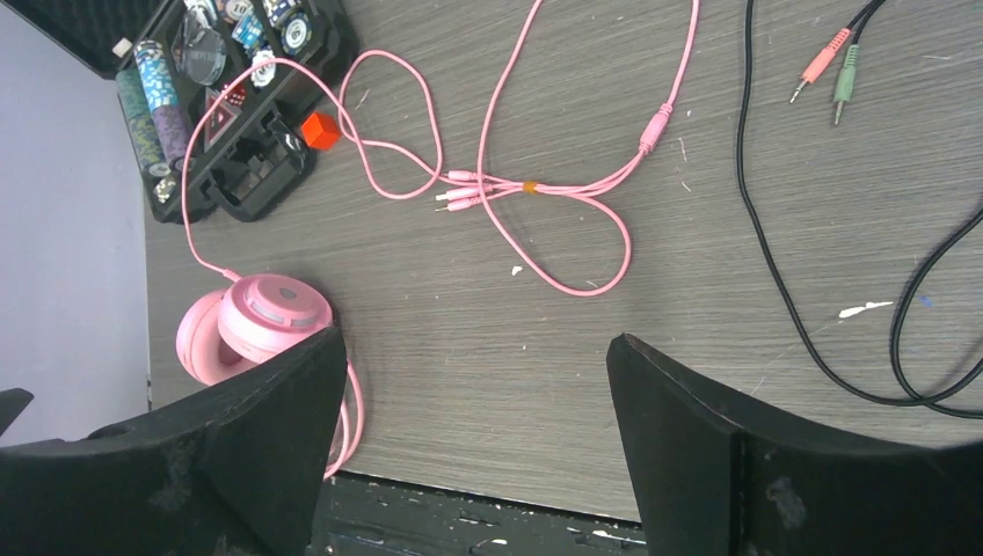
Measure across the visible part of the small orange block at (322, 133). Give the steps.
Actual span ≈ 3.5 cm
Endpoints: (307, 118), (333, 144)
Apparent span = sqrt((333 - 307)^2 + (144 - 118)^2) = 37 px
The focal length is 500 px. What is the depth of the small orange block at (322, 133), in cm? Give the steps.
Depth = focal length * actual span / apparent span = 500 * 3.5 / 37 = 47.3 cm
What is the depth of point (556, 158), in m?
0.393
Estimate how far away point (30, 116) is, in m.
0.664
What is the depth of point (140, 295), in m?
0.773
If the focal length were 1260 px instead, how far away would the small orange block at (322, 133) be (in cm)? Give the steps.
Depth = focal length * actual span / apparent span = 1260 * 3.5 / 37 = 119.2 cm
